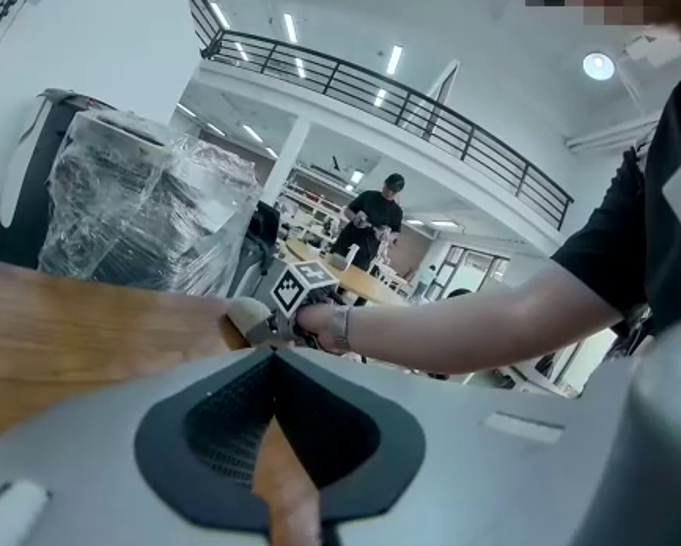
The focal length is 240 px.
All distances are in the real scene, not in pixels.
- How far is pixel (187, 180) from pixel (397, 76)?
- Around 5.26 m.
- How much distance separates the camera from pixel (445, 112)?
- Looks like 3.35 m.
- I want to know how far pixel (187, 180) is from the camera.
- About 0.43 m from the camera.
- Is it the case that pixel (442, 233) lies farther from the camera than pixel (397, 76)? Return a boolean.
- true
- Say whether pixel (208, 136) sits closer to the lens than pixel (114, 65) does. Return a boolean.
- false
